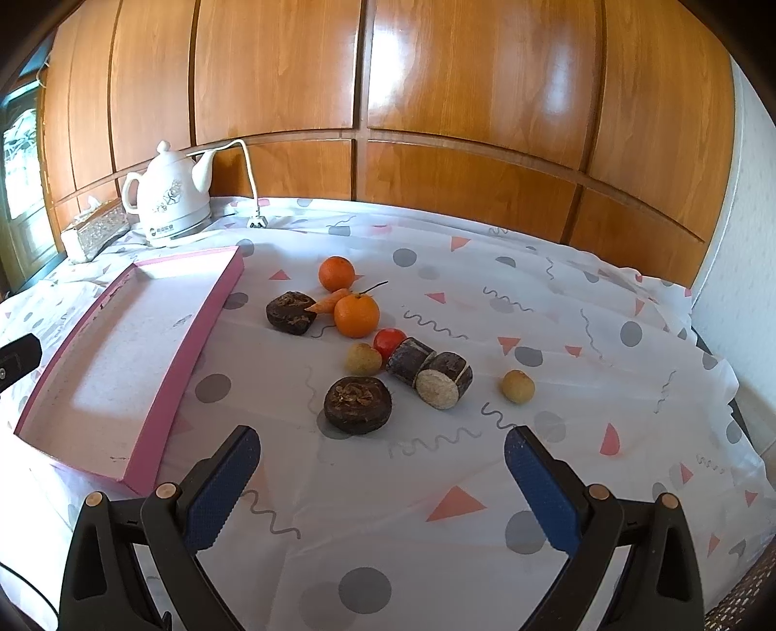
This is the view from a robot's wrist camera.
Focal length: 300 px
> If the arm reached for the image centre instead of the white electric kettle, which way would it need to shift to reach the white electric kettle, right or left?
left
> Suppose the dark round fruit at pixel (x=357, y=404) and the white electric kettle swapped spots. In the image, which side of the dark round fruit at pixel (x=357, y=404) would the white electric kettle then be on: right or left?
right
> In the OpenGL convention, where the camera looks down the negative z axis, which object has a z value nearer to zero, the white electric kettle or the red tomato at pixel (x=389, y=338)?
the red tomato
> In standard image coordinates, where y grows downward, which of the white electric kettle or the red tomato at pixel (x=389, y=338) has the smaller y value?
the white electric kettle
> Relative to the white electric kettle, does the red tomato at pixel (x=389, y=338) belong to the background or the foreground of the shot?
the foreground
